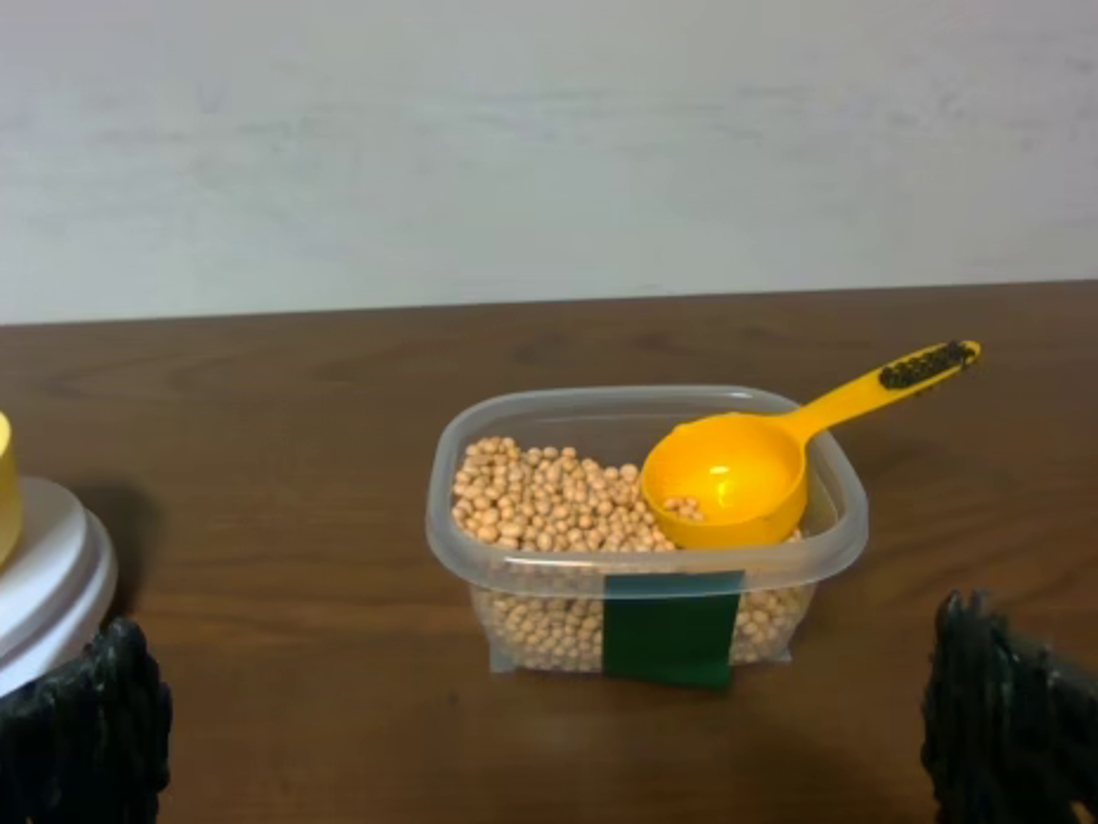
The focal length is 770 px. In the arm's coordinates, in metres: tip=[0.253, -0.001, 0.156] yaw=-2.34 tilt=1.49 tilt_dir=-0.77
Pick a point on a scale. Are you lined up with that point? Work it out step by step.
Scale: pixel (22, 626)
Spot straight below the gripper: below the image
Gap right in the image ≈ -0.195 m
Gap up in the image ≈ 0.144 m
Image right, in the arm's axes = (cos(yaw), sin(yaw)) = (cos(-2.34), sin(-2.34)) = (-0.696, -0.718)
Image up, in the arm's axes = (-sin(yaw), cos(yaw)) = (0.718, -0.696)
Move = gap right × image right + gap up × image up = -0.195 × (-0.696, -0.718) + 0.144 × (0.718, -0.696) = (0.239, 0.040) m
Goal = tip + move = (0.253, -0.001) + (0.239, 0.040) = (0.492, 0.039) m
Distance to move = √(0.239² + 0.040²) = 0.242 m
Lined up (within 0.02 m)? 0.242 ≥ 0.02, so no
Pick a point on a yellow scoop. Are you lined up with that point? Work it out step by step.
Yellow scoop: pixel (727, 462)
Spot straight below the gripper: below the image
Gap right in the image ≈ 0.080 m
Gap up in the image ≈ 0.212 m
Image right, in the arm's axes = (cos(yaw), sin(yaw)) = (cos(-2.34), sin(-2.34)) = (-0.696, -0.718)
Image up, in the arm's axes = (-sin(yaw), cos(yaw)) = (0.718, -0.696)
Move = gap right × image right + gap up × image up = 0.080 × (-0.696, -0.718) + 0.212 × (0.718, -0.696) = (0.097, -0.205) m
Goal = tip + move = (0.253, -0.001) + (0.097, -0.205) = (0.350, -0.206) m
Distance to move = √(0.097² + (-0.205)²) = 0.227 m
Lined up (within 0.02 m)? 0.227 ≥ 0.02, so no
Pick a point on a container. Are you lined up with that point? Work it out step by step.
Container: pixel (543, 593)
Spot straight below the gripper: below the image
Gap right in the image ≈ 0.000 m
Gap up in the image ≈ 0.127 m
Image right, in the arm's axes = (cos(yaw), sin(yaw)) = (cos(-2.34), sin(-2.34)) = (-0.696, -0.718)
Image up, in the arm's axes = (-sin(yaw), cos(yaw)) = (0.718, -0.696)
Move = gap right × image right + gap up × image up = 0.000 × (-0.696, -0.718) + 0.127 × (0.718, -0.696) = (0.091, -0.088) m
Goal = tip + move = (0.253, -0.001) + (0.091, -0.088) = (0.344, -0.089) m
Distance to move = √(0.091² + (-0.088)²) = 0.127 m
Lined up (within 0.02 m)? 0.127 ≥ 0.02, so no
